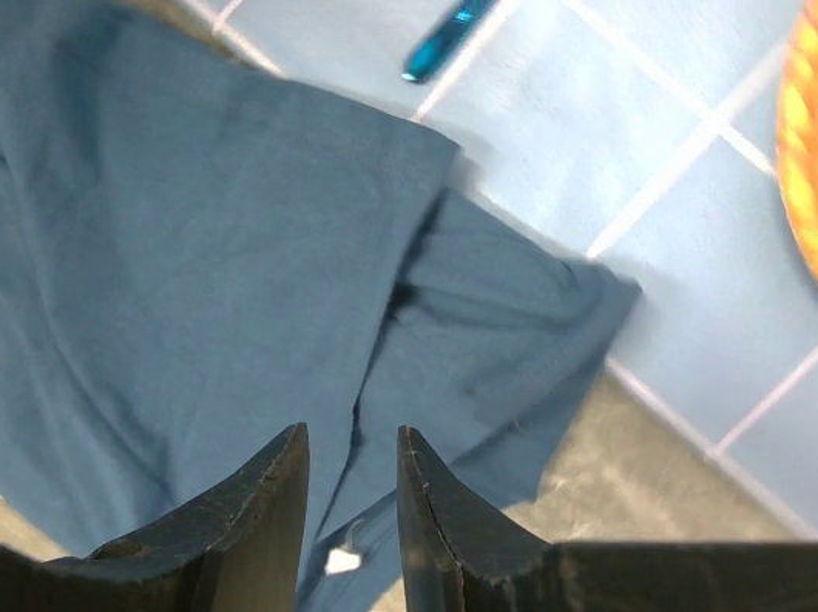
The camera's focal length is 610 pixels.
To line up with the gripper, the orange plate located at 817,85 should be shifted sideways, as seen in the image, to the left.
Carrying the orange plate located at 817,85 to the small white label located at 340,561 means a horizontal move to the left in the frame.
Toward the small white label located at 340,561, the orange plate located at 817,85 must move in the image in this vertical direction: down.
